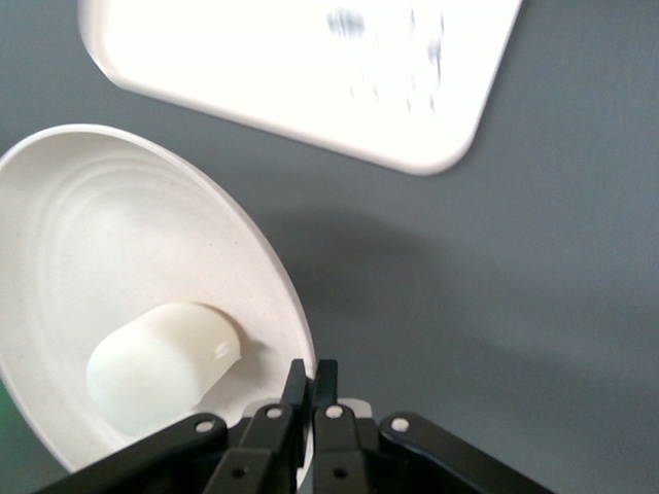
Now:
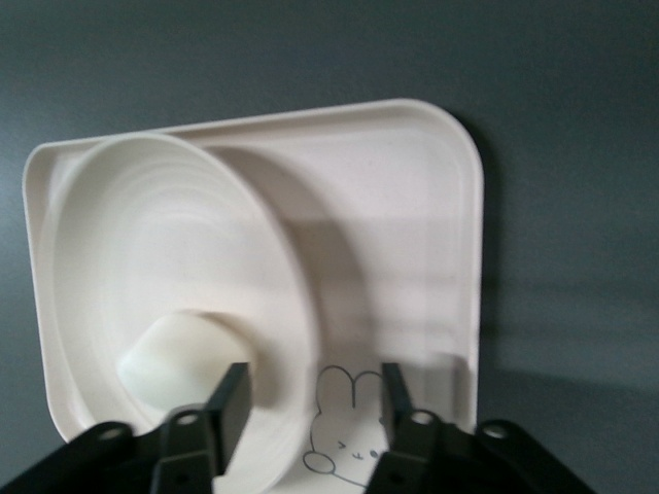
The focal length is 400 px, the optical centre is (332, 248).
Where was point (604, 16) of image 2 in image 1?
out of view
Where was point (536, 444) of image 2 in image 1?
on the gripper
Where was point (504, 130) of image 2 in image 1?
out of view
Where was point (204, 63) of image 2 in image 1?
out of view
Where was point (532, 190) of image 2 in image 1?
out of view
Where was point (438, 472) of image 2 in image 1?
on the gripper
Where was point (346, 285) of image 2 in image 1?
out of view
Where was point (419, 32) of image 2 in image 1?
out of view
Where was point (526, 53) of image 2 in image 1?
out of view
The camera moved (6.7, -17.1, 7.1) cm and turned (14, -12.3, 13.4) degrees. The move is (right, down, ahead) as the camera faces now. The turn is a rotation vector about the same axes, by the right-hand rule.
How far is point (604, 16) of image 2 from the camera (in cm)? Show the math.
Same point in image 1: out of view, so can't triangulate
Estimated depth ≈ 14.2 cm
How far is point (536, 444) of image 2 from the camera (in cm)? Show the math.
Same point in image 1: it moves with the camera, so can't triangulate
Estimated depth ≈ 10.1 cm
